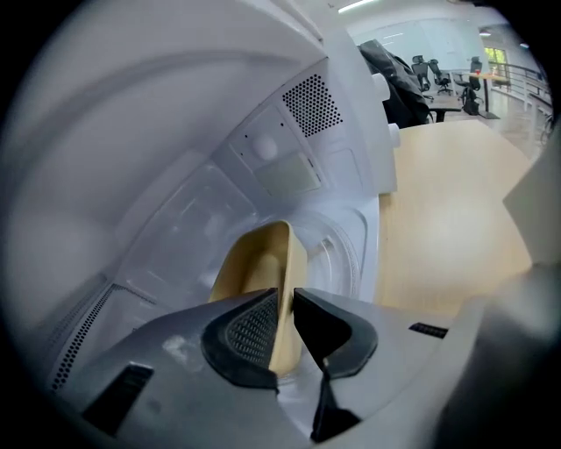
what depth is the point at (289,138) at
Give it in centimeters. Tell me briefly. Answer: It's about 15.0 cm away.
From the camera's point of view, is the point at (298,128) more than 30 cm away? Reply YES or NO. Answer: NO
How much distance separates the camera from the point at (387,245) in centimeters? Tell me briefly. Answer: Around 15.6 cm.
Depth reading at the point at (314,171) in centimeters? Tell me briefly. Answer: 17.3 cm.
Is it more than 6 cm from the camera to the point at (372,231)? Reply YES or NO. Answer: YES
